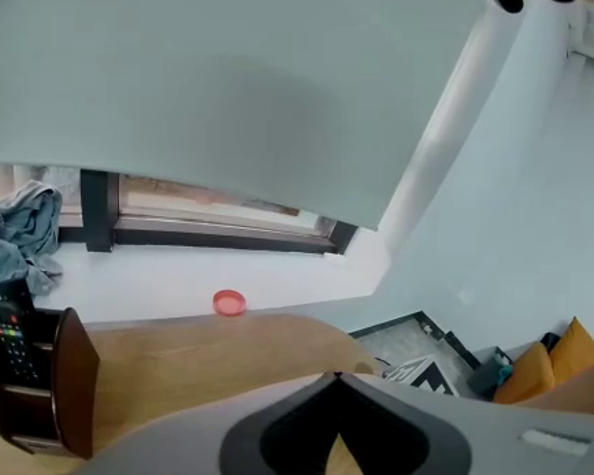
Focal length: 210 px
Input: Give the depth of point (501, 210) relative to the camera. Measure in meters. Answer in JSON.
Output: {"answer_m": 1.028}
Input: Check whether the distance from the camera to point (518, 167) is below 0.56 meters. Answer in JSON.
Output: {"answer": false}
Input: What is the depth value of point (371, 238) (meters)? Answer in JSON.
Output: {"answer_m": 0.831}
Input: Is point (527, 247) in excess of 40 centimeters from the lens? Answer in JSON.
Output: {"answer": true}
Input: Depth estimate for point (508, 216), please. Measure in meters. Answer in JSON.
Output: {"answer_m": 0.991}
